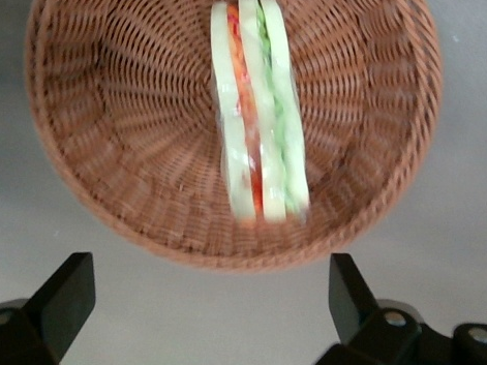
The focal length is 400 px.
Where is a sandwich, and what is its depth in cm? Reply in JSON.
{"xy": [256, 115], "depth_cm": 24.5}
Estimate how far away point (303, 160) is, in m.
0.240
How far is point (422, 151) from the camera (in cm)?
28.1
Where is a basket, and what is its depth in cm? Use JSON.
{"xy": [118, 84], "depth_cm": 33.1}
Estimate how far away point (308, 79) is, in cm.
31.1
